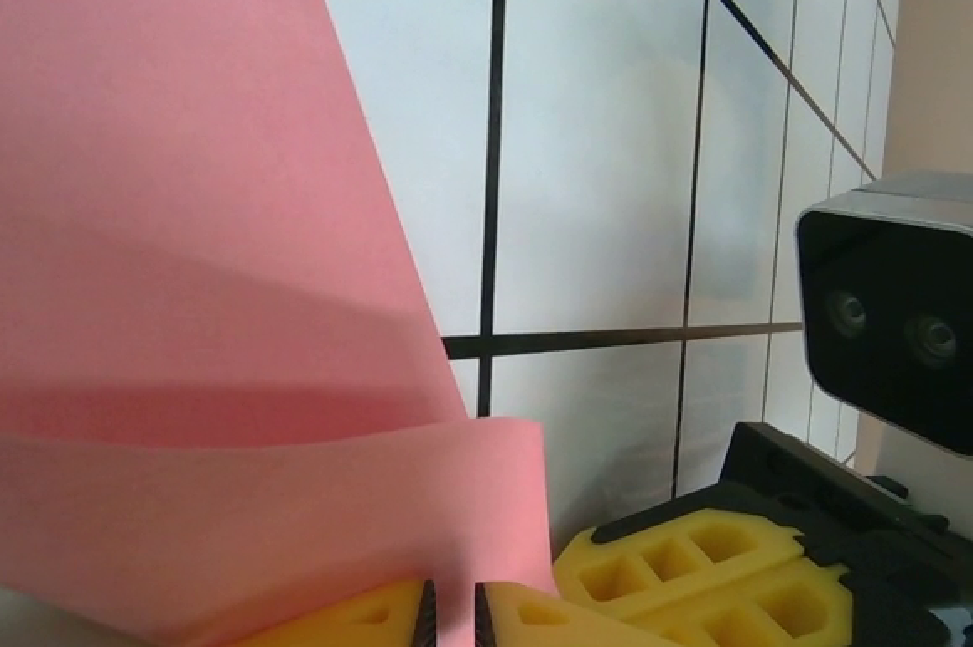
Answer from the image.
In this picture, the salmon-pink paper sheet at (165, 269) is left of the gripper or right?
left
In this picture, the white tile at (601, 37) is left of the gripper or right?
right
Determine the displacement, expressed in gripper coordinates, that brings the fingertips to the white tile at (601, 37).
1.2 in right; 2.9 in up; 3.5 in forward
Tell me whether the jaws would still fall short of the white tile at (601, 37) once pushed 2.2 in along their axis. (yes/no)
yes
